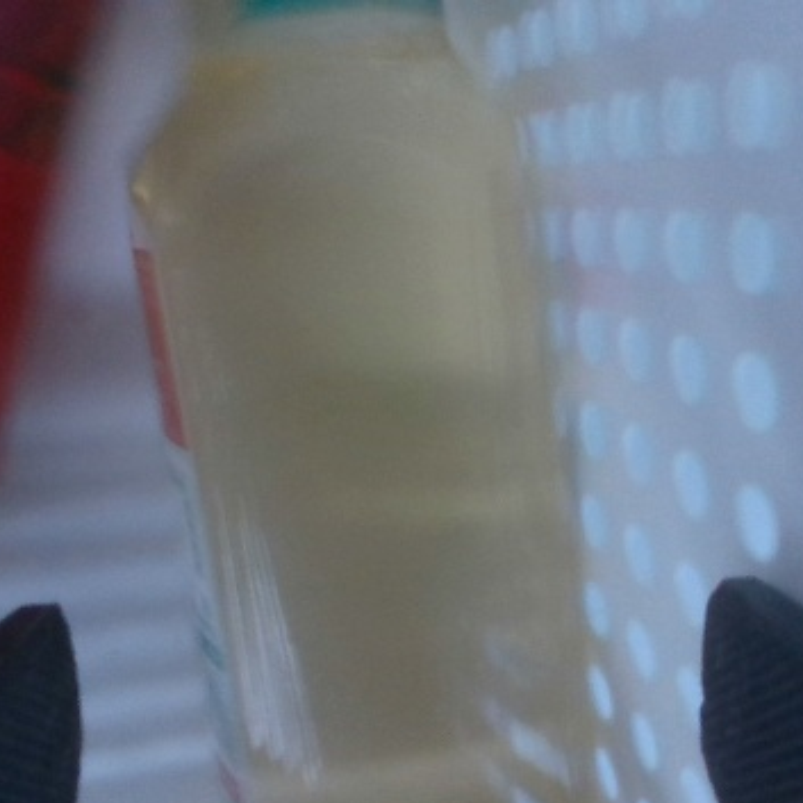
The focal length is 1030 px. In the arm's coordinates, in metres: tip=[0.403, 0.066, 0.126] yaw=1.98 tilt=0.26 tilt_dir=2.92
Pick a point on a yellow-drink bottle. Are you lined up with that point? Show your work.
Yellow-drink bottle: pixel (365, 387)
Going straight down, the gripper lands at: (323, 514)
Offset right in the image: about 0.009 m
Offset up in the image: about 0.023 m
Image right, in the arm's axes = (cos(yaw), sin(yaw)) = (cos(1.98), sin(1.98)) = (-0.398, 0.917)
Image up, in the arm's axes = (-sin(yaw), cos(yaw)) = (-0.917, -0.398)
Move = offset right * image right + offset up * image up = 0.009 * (-0.398, 0.917) + 0.023 * (-0.917, -0.398) = (-0.025, -0.001) m
New position = tip + move = (0.403, 0.066) + (-0.025, -0.001) = (0.378, 0.065) m
Length of the move = sqrt((-0.025)^2 + (-0.001)^2) = 0.025 m
Lined up (within 0.02 m)? 0.025 >= 0.02, so no
